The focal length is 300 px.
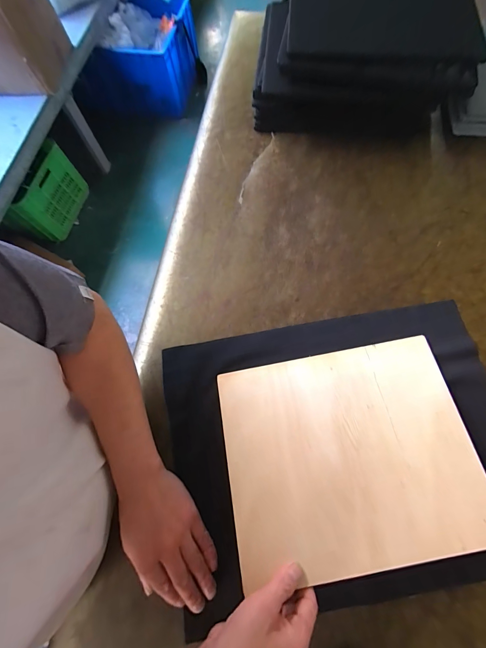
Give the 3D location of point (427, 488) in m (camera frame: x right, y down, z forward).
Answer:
(0.233, 0.204, 0.376)

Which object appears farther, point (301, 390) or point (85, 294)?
point (301, 390)

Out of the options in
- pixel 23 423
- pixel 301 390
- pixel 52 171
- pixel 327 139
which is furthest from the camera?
pixel 52 171

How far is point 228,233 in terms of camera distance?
53.7 centimetres

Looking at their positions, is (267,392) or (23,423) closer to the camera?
(23,423)

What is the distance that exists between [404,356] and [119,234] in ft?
5.475

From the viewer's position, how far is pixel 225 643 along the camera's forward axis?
302mm

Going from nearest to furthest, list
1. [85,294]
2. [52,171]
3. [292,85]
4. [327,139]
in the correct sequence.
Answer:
[85,294] → [292,85] → [327,139] → [52,171]

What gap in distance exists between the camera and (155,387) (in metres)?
0.474

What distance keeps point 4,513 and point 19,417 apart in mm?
67

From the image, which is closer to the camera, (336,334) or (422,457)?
(422,457)

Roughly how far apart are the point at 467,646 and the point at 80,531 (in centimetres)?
45.6

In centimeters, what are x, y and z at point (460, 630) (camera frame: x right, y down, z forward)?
(25.6, 35.7, 35.8)

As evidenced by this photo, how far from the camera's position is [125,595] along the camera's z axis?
403 millimetres

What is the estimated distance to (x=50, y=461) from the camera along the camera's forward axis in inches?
11.69

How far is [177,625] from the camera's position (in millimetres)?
392

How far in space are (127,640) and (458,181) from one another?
0.856 m

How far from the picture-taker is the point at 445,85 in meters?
0.467

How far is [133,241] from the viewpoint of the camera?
170.8 cm

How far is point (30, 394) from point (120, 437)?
0.141 meters

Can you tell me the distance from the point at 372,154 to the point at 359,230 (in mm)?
174

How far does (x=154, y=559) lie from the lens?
1.187 ft

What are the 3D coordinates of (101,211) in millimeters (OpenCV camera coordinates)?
(-830, -672, 1775)
